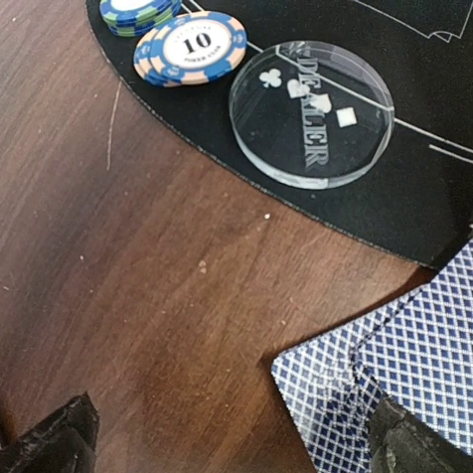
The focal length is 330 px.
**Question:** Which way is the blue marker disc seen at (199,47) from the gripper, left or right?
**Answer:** Left

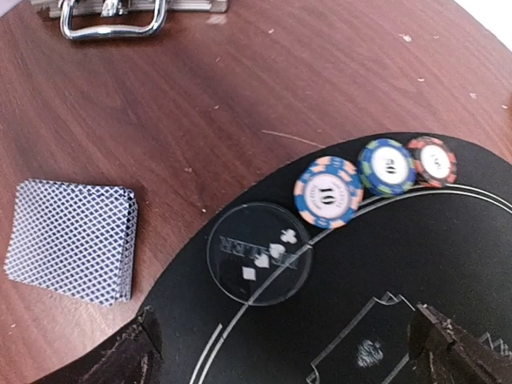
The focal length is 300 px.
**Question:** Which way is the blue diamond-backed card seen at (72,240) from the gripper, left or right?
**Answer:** Left

